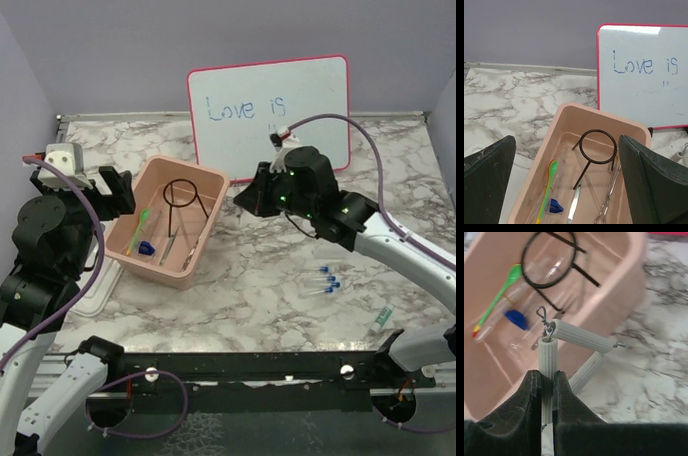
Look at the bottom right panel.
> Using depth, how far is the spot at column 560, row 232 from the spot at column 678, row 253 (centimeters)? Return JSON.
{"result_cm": 17.9}
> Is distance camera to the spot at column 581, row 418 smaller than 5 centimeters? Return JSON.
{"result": false}
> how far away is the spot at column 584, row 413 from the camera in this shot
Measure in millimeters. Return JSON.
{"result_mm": 84}
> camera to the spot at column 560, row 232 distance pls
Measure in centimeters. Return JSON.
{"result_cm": 39.9}
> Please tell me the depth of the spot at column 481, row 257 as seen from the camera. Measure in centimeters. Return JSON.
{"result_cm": 35.4}
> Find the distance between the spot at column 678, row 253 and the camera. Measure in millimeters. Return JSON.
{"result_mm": 357}
